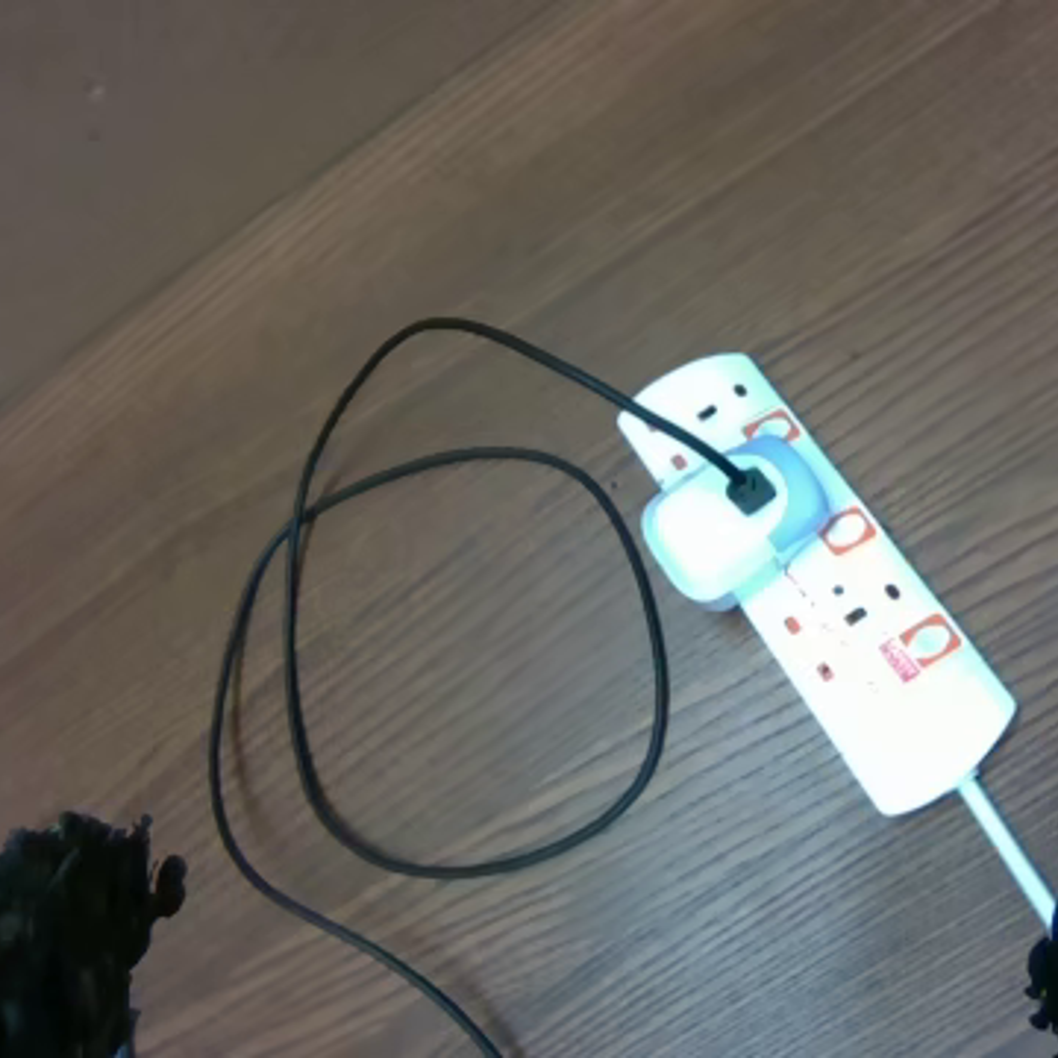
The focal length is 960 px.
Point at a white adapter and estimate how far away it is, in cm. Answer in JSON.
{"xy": [794, 559], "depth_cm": 38.4}
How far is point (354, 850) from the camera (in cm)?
43.0
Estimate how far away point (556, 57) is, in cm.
52.6
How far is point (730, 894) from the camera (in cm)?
38.3
